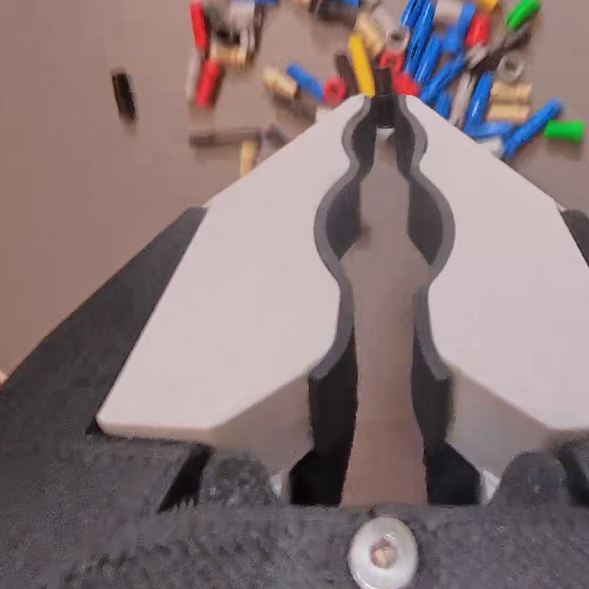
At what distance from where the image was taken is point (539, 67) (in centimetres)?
16.8

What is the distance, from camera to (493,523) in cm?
5.7

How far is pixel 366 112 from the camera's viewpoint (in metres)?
0.116

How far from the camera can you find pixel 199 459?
7.0 centimetres

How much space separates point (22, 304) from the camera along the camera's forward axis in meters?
0.237

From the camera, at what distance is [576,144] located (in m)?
0.173

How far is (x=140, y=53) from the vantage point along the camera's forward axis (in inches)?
7.78
